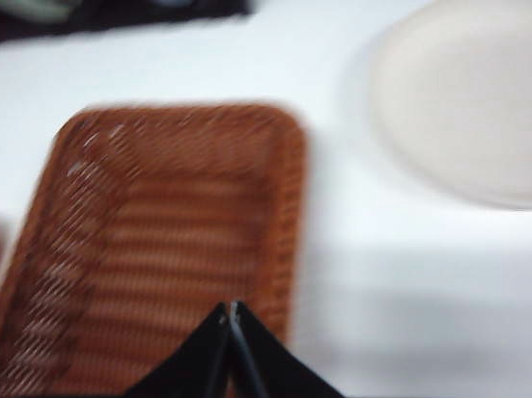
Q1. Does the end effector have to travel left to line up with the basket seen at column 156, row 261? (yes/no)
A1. yes

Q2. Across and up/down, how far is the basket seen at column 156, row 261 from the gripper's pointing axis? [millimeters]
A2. It's 60 millimeters left and 78 millimeters down in the gripper's frame.

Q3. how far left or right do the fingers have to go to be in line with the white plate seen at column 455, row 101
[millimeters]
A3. Something like 171 millimeters right.

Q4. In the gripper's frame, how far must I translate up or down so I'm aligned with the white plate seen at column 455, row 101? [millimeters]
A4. You'd move 43 millimeters up.

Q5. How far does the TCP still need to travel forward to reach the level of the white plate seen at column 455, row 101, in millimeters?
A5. The white plate seen at column 455, row 101 is 243 millimeters ahead.

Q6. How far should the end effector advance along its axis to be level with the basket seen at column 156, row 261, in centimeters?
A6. About 21 centimeters.

